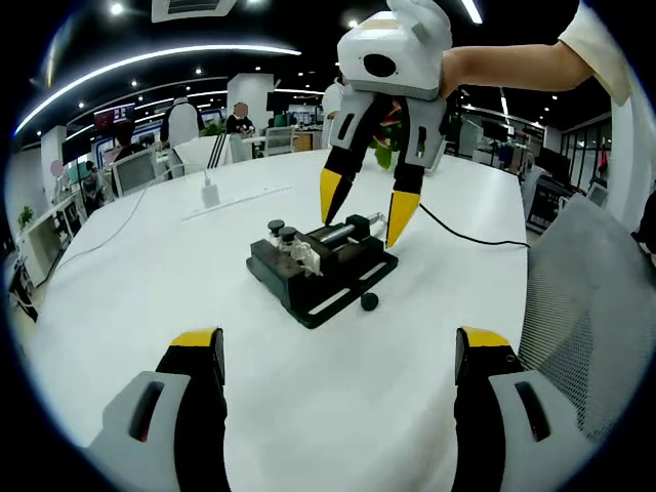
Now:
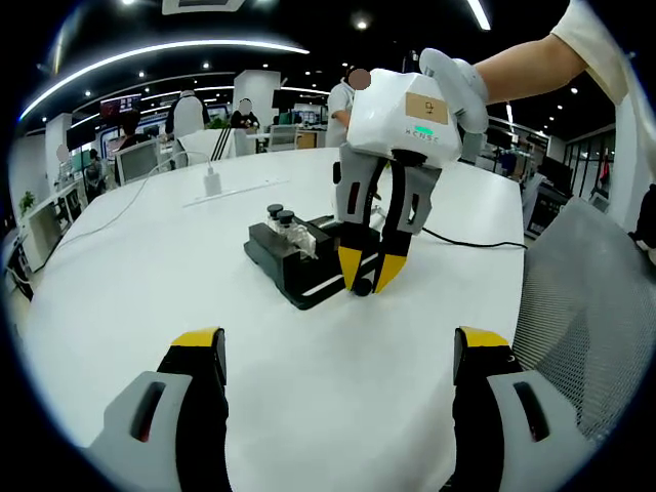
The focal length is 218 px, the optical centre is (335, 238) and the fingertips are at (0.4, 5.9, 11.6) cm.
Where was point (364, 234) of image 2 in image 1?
[367, 245]
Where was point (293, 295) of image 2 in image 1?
[300, 314]
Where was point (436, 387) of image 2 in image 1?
[438, 393]
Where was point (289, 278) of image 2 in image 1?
[295, 297]
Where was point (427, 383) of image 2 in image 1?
[429, 387]
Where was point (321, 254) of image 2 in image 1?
[325, 270]
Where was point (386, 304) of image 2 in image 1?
[390, 312]
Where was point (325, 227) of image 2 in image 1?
[328, 240]
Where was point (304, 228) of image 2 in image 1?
[308, 245]
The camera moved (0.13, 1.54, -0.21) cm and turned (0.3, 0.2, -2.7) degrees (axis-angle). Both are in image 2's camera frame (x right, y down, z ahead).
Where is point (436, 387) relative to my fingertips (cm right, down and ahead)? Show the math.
Match in image 1: (438, 393)
Lens distortion: too large to triangulate
Depth by eye ≈ 12.2 cm
Right of the camera ≈ 7.5 cm
Down from the camera ≈ 11.2 cm
From the fingertips = (right, down, depth) − fingertips = (7.5, 11.2, 12.2) − (0.4, 5.9, 11.6) = (7.1, 5.3, 0.6) cm
If I closed now, would that point be between the fingertips? no
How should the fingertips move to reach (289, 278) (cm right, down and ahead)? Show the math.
Match in image 1: (295, 297)
Lens distortion: too large to triangulate
Depth by eye ≈ 19.9 cm
Right of the camera ≈ -4.4 cm
Down from the camera ≈ 3.7 cm
From the fingertips = (right, down, depth) − fingertips = (-4.4, 3.7, 19.9) − (0.4, 5.9, 11.6) = (-4.8, -2.2, 8.3) cm
If I closed now, would that point be between the fingertips? no
